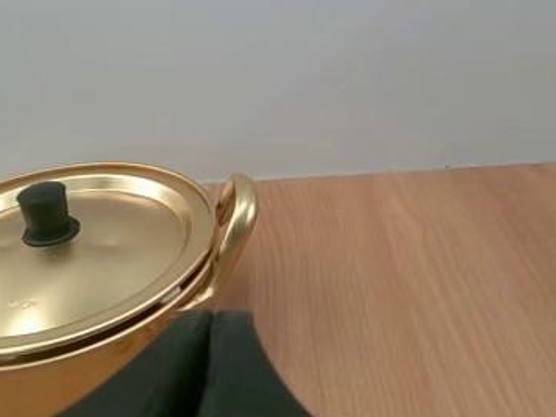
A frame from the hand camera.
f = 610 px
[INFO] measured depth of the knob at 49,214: 29 centimeters.
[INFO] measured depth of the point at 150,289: 26 centimeters.
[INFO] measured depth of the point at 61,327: 24 centimeters.
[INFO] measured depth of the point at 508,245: 40 centimeters.
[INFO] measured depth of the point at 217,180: 51 centimeters.
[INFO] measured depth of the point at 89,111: 48 centimeters.
